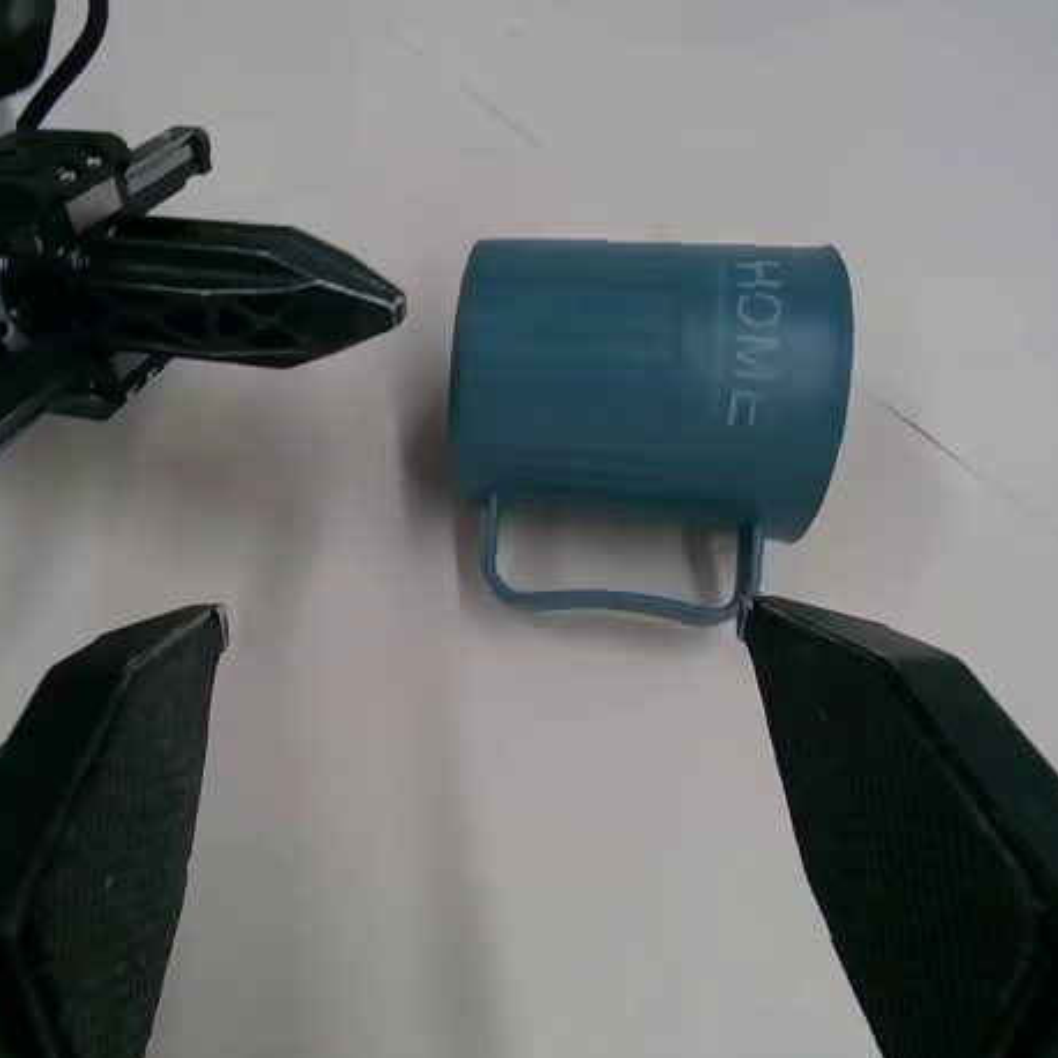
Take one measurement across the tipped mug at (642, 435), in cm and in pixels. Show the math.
Real span ≈ 9.4 cm
Opposite edges: (450, 431), (841, 440)
Span in the image = √((841 − 450)² + (440 − 431)²) = 391 px
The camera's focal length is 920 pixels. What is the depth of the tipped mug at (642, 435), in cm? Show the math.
Depth = focal length × real span / span in the image = 920 × 9.4 / 391 = 22.1 cm
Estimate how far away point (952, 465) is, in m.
0.281
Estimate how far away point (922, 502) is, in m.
0.275
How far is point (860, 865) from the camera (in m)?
0.075
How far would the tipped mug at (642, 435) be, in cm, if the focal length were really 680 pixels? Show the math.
Depth = focal length × real span / span in the image = 680 × 9.4 / 391 = 16.3 cm
